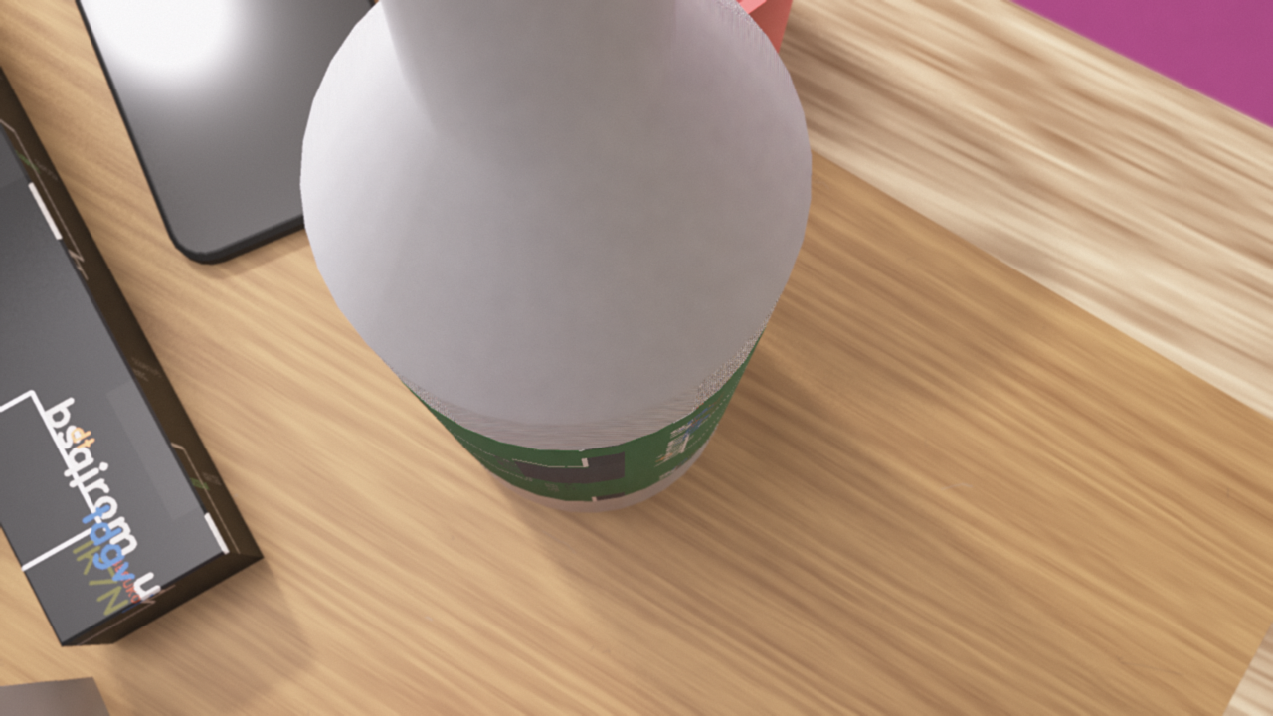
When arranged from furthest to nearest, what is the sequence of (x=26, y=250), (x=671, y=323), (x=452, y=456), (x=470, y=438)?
(x=452, y=456) > (x=26, y=250) > (x=470, y=438) > (x=671, y=323)

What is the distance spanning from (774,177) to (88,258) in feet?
0.803

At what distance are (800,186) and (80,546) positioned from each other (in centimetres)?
22.4

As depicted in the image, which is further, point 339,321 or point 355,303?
point 339,321

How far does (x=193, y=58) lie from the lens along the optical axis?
409mm

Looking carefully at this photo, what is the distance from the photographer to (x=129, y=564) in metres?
0.356

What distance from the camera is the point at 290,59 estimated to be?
0.409 metres

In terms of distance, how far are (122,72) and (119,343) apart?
86mm

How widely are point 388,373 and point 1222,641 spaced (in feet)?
0.769

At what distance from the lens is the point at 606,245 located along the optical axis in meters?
0.180

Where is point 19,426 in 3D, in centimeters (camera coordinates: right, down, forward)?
(-15.1, 1.7, 36.1)

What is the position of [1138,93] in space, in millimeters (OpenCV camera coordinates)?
(142, -75, 418)

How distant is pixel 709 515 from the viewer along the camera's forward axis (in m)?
0.397

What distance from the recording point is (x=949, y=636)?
0.391 meters

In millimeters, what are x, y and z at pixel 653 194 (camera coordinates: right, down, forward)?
(2, -20, 178)

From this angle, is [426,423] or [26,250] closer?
[26,250]

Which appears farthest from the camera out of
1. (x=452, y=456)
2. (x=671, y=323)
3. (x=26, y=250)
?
(x=452, y=456)

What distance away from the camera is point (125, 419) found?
36.2 centimetres

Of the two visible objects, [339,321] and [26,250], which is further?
[339,321]

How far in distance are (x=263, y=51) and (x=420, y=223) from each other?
0.816 ft

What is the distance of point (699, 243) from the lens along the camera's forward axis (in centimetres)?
19.1

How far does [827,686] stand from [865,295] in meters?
0.106

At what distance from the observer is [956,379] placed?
1.324ft
